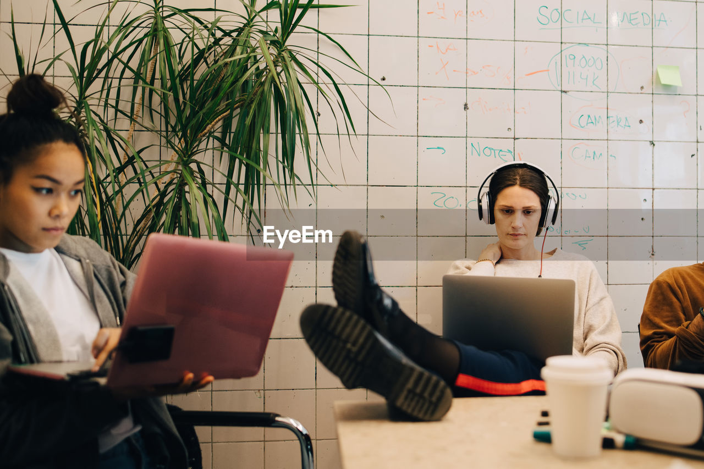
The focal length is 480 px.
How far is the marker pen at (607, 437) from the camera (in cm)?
68.6
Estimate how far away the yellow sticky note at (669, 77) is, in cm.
220.3
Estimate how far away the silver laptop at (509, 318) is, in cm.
116.1
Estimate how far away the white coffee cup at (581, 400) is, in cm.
64.2
